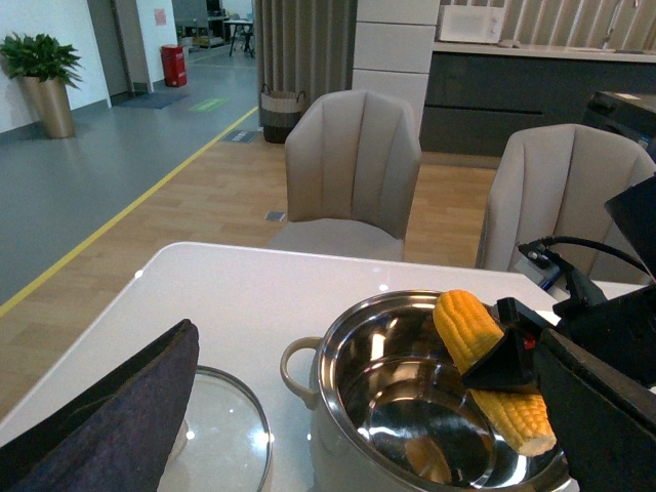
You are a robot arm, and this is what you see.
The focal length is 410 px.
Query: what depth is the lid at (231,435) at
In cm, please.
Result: I'd say 47.1 centimeters.
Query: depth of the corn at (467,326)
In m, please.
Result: Close to 0.326 meters.
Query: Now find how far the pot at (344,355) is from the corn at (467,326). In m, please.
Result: I get 0.140 meters.
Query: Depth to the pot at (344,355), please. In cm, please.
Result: The depth is 41.8 centimeters.
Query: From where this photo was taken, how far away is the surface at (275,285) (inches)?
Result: That's 28.9 inches.
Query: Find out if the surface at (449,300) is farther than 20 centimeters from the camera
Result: yes
